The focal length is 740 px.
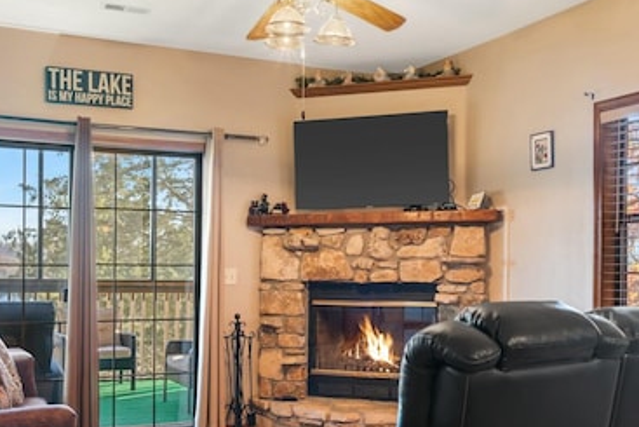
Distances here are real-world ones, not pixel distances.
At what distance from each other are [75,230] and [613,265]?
3483 mm

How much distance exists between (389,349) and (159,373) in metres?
1.76

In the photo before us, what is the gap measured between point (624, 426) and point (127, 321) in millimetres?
4006

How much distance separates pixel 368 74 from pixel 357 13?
2363 millimetres

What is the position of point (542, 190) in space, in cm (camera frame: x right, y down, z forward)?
(148, -15, 495)

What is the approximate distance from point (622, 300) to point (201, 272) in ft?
9.63

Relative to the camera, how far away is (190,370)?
5.58m

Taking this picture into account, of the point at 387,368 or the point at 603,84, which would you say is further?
the point at 387,368

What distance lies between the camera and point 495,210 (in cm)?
527

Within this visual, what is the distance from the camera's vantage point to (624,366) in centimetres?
209

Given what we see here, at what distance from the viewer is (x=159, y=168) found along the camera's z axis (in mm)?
5564

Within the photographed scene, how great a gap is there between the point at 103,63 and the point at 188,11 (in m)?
0.95

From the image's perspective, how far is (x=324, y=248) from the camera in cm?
555

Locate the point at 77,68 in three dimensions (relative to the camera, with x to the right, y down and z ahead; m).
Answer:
(-1.70, -1.01, 5.21)

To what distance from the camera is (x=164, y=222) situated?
18.2 ft

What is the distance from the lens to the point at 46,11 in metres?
4.75

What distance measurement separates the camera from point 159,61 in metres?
5.48

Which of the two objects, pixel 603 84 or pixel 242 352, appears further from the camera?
pixel 242 352

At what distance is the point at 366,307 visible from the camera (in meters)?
5.59

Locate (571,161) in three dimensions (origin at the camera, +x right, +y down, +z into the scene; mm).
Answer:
(1596, -325, 4724)

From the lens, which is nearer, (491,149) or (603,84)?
(603,84)
